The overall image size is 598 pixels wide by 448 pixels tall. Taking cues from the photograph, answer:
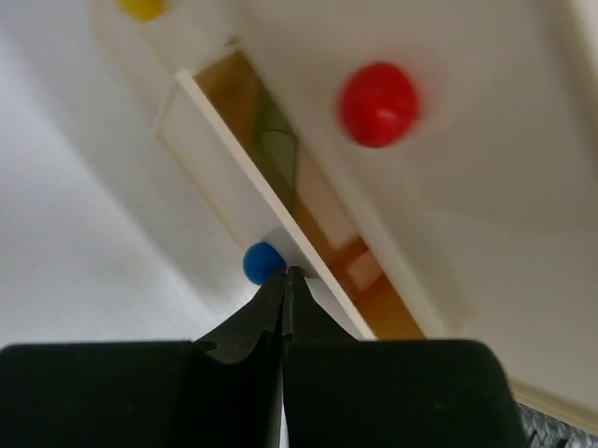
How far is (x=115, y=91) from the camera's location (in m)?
0.238

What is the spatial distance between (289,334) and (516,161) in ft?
0.192

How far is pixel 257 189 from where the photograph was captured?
12.4cm

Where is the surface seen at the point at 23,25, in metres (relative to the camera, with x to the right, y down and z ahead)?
(-0.164, -0.119, 0.216)

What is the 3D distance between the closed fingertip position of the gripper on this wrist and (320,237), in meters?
0.020

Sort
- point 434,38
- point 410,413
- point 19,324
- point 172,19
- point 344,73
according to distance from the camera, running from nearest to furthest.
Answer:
point 410,413 < point 434,38 < point 344,73 < point 172,19 < point 19,324

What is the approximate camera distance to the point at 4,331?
211mm

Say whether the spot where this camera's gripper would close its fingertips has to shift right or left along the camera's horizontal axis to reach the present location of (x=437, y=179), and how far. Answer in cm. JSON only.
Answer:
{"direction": "right", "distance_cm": 3.8}

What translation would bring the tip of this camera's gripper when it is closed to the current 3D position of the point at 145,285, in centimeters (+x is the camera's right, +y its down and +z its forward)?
(-9.9, 2.0, 9.8)

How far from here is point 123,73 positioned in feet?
0.757

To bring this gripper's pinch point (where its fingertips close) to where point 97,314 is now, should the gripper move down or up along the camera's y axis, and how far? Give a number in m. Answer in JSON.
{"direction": "down", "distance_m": 0.037}

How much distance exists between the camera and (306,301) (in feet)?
0.341

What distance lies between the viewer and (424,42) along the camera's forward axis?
0.069 metres

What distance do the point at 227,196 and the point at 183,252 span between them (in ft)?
0.410

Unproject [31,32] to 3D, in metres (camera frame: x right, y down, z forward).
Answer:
(-0.161, -0.116, 0.218)

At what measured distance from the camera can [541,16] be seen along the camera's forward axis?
54mm

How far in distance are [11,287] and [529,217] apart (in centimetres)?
25.8

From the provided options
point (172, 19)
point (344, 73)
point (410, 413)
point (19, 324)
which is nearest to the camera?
point (410, 413)

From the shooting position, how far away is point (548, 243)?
0.078m

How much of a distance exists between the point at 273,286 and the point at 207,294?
161 mm

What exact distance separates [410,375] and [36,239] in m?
0.251

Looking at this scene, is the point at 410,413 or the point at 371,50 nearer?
the point at 410,413

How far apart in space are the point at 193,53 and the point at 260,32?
0.051 metres

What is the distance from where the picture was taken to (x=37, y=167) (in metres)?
0.219

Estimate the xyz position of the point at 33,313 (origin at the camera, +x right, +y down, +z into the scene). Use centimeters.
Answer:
(-15.9, 5.2, 21.7)

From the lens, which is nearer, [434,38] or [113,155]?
[434,38]

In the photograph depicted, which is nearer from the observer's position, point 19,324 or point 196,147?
point 196,147
